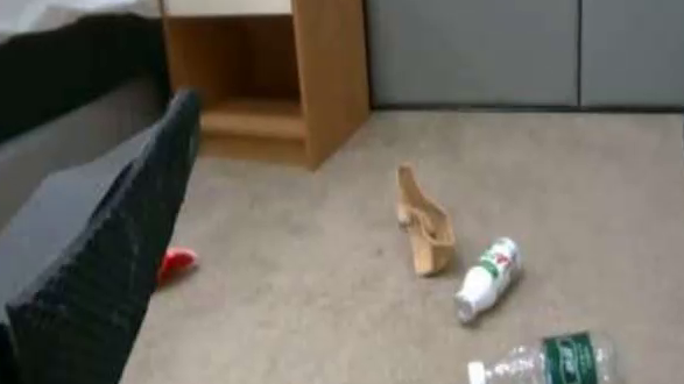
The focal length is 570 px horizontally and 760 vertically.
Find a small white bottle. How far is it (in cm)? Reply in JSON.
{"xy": [488, 278], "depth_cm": 77.7}
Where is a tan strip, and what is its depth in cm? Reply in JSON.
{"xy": [427, 239], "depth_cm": 90.0}
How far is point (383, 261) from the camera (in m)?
0.917
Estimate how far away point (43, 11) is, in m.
1.011
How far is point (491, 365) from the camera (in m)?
0.638
